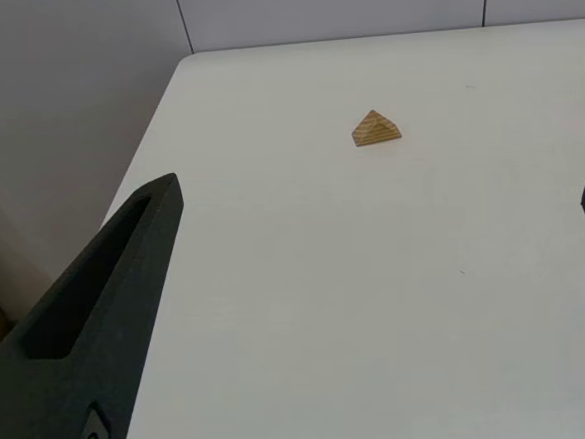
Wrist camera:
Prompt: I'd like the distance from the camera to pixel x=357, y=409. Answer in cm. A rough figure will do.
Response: 33 centimetres

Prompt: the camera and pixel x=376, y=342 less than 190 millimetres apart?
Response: no

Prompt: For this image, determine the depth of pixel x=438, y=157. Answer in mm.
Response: 501 millimetres

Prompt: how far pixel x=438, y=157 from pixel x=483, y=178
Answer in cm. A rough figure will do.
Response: 5 centimetres

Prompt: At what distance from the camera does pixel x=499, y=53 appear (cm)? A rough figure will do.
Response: 63 centimetres

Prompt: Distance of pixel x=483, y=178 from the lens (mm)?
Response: 472 millimetres

